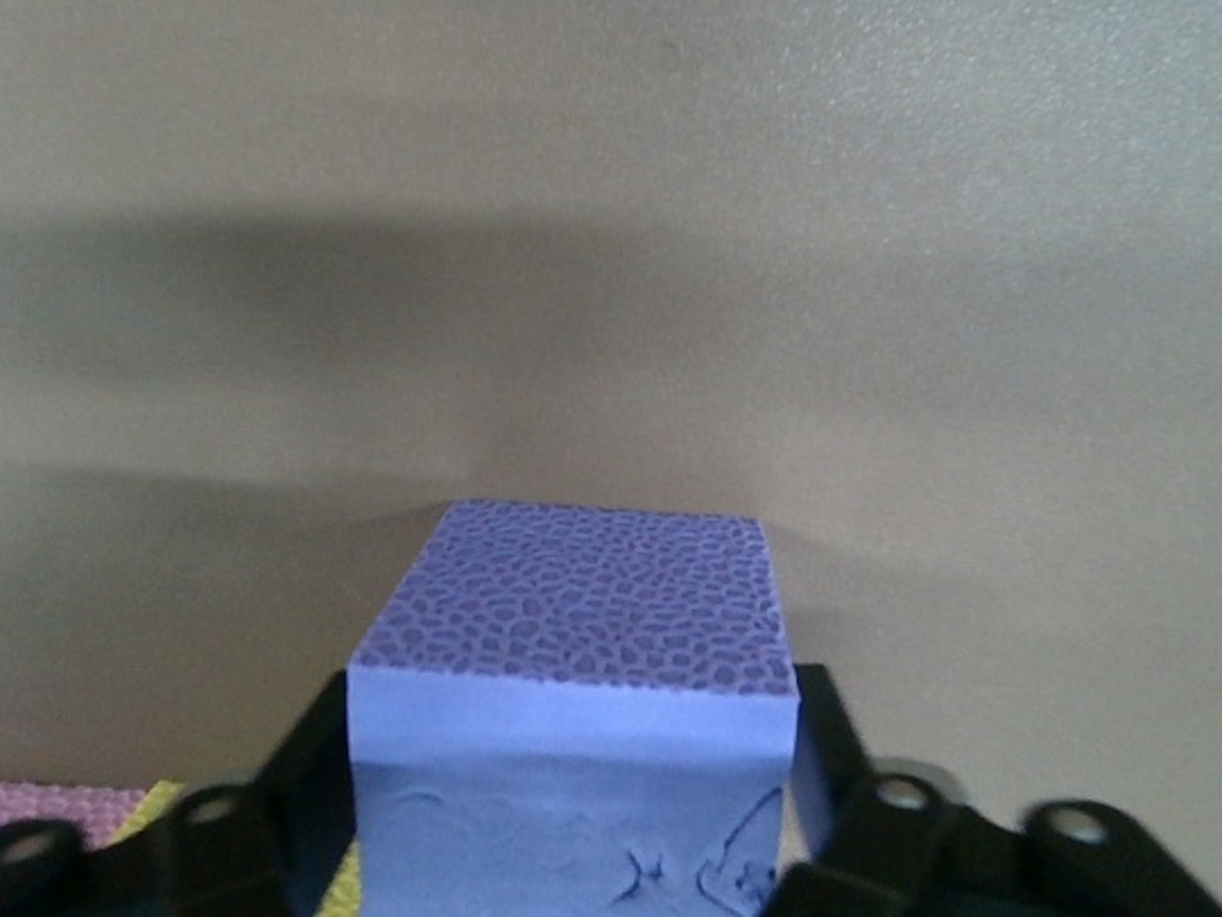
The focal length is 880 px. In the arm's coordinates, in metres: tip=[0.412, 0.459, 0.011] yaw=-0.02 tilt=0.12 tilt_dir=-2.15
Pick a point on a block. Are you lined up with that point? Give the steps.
Block: pixel (575, 700)
Spot straight below the gripper: (581, 696)
Offset right in the picture ≈ 0.005 m
Offset up in the picture ≈ 0.026 m
Picture right, in the arm's axes = (cos(yaw), sin(yaw)) = (cos(-0.02), sin(-0.02)) = (1.000, -0.020)
Picture up, in the arm's axes = (-sin(yaw), cos(yaw)) = (0.020, 1.000)
Move = offset right · picture right + offset up · picture up = 0.005 · (1.000, -0.020) + 0.026 · (0.020, 1.000) = (0.006, 0.026) m
Goal = tip + move = (0.412, 0.459) + (0.006, 0.026) = (0.418, 0.485) m
Distance to move = √(0.006² + 0.026²) = 0.027 m
Lined up (within 0.02 m)? 0.027 ≥ 0.02, so no
